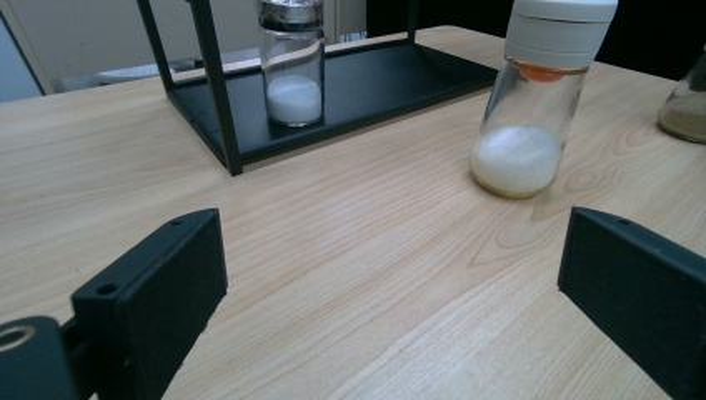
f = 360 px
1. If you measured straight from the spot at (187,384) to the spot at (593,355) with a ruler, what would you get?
Straight line: 20.0 cm.
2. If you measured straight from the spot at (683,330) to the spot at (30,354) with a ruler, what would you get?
Straight line: 10.6 cm.
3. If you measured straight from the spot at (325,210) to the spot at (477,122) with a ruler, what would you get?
Straight line: 22.5 cm.
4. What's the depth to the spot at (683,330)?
It's about 6.6 cm away.
